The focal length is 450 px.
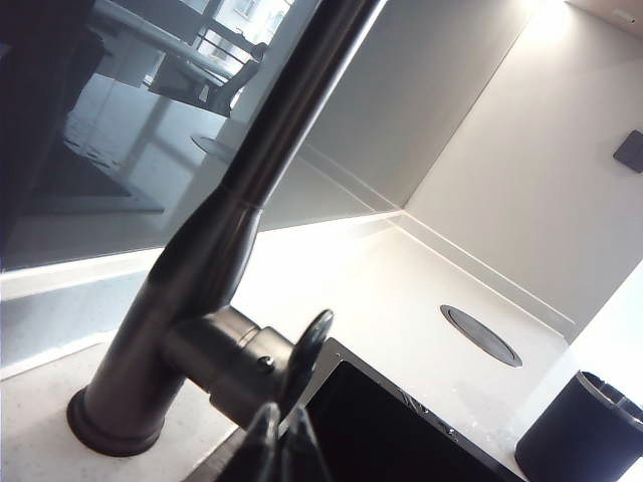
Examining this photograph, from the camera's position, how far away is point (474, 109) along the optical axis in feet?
4.229

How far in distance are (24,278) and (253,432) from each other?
18.6 cm

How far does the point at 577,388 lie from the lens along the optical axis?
440mm

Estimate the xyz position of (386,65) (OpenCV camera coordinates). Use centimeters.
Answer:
(7.2, -22.6, 58.6)

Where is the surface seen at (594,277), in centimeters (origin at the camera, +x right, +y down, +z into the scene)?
(70.3, 9.5, 122.1)

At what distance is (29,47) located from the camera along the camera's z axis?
6.89 inches

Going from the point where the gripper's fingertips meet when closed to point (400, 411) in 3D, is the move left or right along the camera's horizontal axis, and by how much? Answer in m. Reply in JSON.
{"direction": "right", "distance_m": 0.075}

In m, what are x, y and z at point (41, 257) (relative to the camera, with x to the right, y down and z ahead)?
(-0.151, 0.008, 0.240)

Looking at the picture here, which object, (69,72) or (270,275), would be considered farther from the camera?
(270,275)

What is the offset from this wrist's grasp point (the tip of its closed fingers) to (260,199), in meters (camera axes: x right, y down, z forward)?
(-0.022, -0.057, 0.110)

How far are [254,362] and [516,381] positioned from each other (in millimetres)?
615

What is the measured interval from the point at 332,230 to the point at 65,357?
47.4cm

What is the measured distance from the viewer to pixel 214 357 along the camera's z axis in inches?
8.05

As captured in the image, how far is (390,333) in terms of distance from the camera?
58.3cm

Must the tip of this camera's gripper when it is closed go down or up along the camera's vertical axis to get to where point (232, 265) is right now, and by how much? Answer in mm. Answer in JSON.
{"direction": "up", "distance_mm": 27}

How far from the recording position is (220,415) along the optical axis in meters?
0.291

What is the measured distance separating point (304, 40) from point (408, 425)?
0.348 m

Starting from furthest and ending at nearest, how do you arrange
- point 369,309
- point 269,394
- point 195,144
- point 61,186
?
point 369,309 → point 195,144 → point 61,186 → point 269,394

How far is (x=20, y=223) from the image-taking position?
218 mm

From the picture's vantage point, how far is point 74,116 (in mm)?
211

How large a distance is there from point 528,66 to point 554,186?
1.079 feet

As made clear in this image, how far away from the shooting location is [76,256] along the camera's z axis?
0.257 meters

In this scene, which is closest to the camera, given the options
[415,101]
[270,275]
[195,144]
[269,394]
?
[269,394]

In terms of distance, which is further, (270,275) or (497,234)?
(497,234)

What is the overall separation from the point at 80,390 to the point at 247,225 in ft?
0.446

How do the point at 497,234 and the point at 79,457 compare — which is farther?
the point at 497,234

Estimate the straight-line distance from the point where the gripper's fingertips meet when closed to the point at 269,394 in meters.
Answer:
0.106
